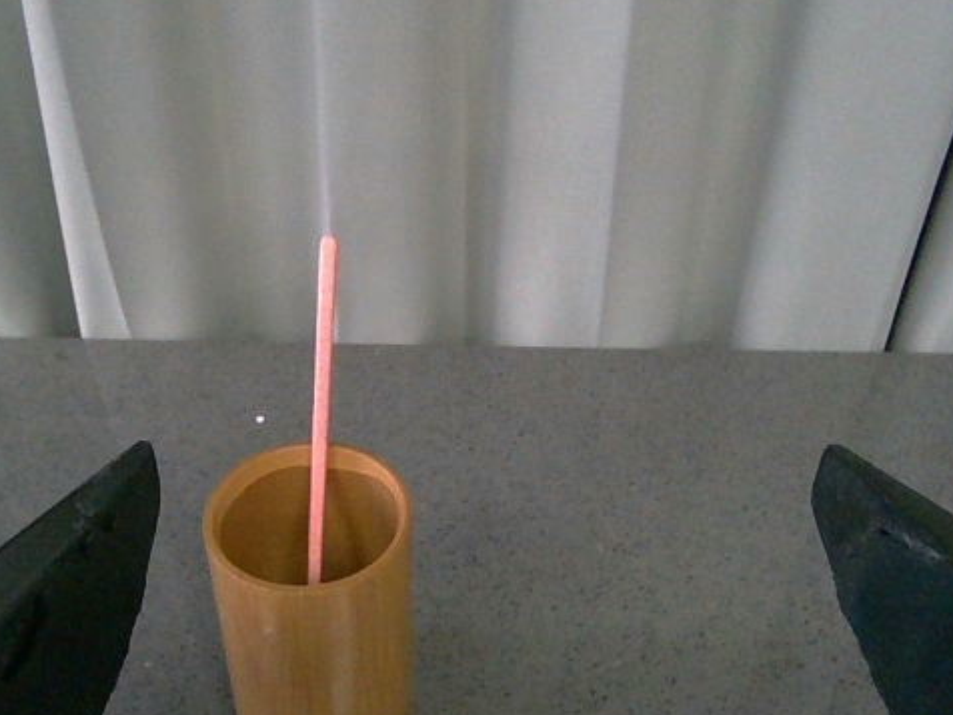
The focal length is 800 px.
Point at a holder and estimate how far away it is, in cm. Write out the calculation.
Pixel: (311, 605)
Opposite edges: (215, 600), (409, 600)
Size in the image = 409 - 215 = 194 px
Real size ≈ 7.5 cm
Distance = focal length · real size / size in the image = 800 · 7.5 / 194 = 30.9 cm
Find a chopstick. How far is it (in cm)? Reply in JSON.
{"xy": [319, 397], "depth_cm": 33.6}
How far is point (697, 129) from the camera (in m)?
0.548
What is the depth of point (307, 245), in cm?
64.0
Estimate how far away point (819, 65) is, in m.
0.524
